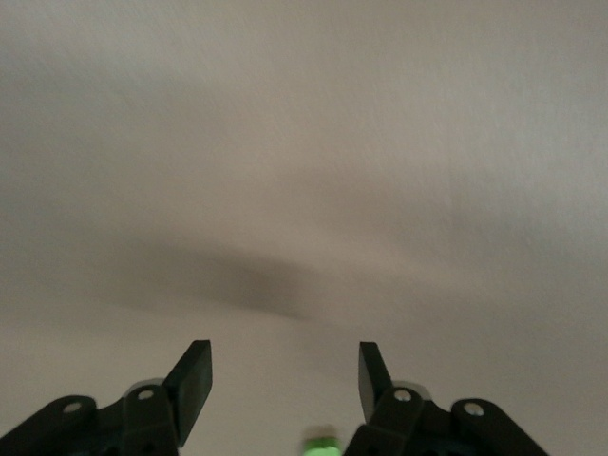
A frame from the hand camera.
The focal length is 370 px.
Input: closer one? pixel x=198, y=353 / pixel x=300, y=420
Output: Pixel x=198, y=353.
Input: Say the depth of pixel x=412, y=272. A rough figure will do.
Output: Roughly 202mm.
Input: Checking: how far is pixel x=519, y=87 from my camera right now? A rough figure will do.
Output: Roughly 175mm.
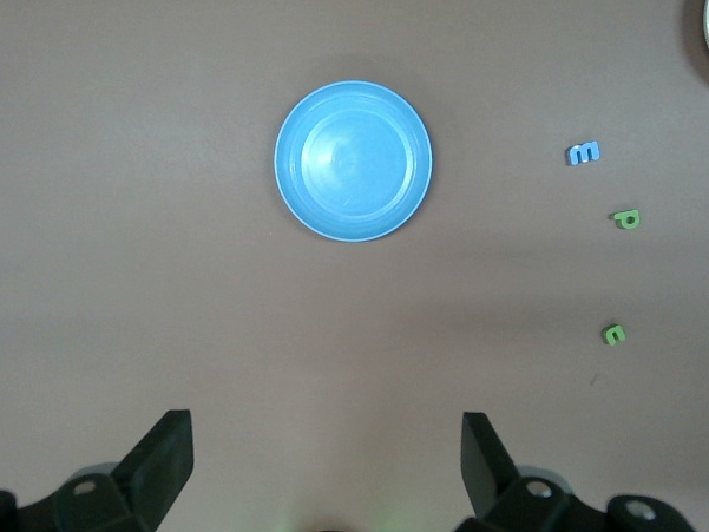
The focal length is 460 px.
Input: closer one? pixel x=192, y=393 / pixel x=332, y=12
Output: Pixel x=332, y=12.
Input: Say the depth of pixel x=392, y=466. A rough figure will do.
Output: Roughly 675mm.
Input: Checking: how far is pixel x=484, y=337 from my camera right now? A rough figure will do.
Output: Roughly 639mm.
